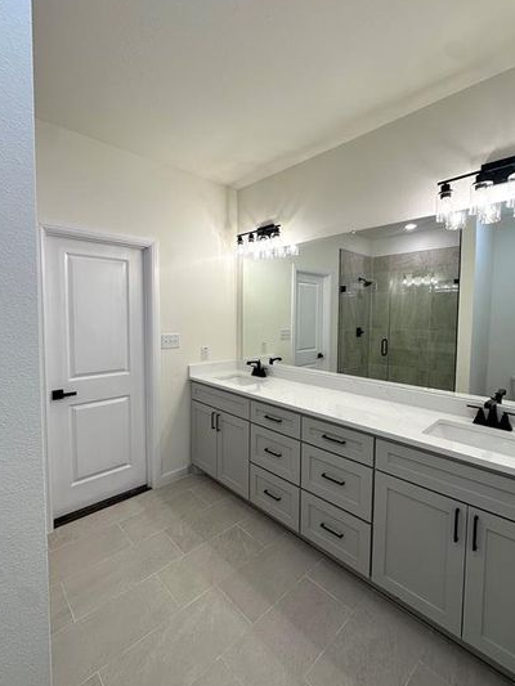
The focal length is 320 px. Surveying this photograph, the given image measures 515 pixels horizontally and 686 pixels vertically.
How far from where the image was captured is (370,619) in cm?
156

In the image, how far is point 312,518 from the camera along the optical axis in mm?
1903

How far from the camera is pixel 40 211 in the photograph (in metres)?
1.92

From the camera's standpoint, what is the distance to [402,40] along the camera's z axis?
1385mm

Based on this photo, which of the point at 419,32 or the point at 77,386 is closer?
the point at 419,32

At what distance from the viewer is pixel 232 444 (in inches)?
94.7

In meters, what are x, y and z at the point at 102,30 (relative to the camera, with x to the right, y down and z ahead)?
(-0.68, -1.36, 1.32)

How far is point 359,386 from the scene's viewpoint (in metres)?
2.24

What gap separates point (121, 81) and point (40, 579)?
2.09 m

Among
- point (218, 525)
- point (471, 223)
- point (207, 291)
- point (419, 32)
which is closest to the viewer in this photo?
point (419, 32)

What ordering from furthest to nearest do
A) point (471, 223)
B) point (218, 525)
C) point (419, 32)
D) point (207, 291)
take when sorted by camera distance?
point (207, 291) > point (218, 525) > point (471, 223) > point (419, 32)

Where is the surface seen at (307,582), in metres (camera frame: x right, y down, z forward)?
(0.26, 1.27, 1.77)

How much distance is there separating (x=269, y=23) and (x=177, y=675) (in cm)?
270

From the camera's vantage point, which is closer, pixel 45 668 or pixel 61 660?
pixel 45 668

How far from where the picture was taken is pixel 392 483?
1532 mm

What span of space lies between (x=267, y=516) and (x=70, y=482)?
55.2 inches

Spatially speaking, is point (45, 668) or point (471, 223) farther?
point (471, 223)

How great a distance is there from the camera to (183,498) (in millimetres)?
2494

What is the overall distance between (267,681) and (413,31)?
276 centimetres

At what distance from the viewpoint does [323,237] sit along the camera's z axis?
238 cm

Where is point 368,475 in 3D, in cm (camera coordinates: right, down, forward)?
(55, 65, 162)

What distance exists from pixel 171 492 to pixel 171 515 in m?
0.30

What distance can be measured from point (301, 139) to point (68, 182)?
1.60 m
